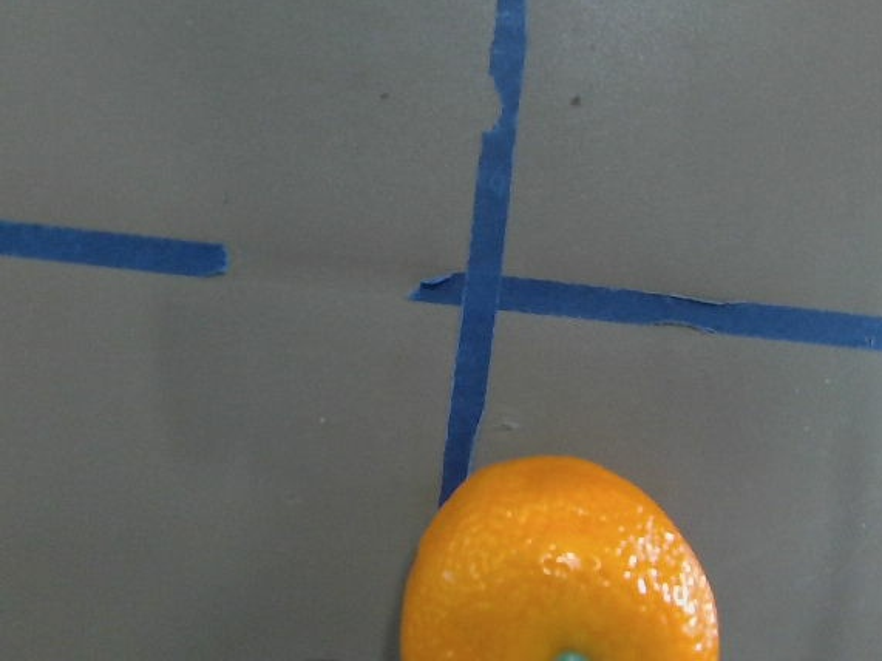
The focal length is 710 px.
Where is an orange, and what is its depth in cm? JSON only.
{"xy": [550, 561], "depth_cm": 15.0}
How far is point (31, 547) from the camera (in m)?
0.198
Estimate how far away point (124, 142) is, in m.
0.202
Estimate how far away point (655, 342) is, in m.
0.205
